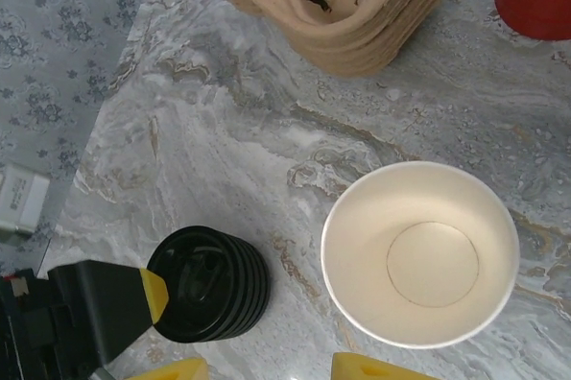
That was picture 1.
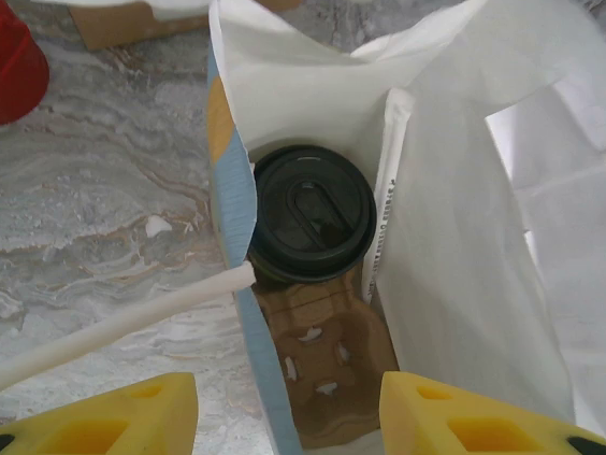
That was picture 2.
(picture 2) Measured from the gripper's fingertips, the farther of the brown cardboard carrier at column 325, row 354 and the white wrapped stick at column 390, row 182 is the brown cardboard carrier.
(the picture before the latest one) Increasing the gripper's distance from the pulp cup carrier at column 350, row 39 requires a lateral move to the left.
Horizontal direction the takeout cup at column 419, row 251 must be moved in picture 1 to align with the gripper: left.
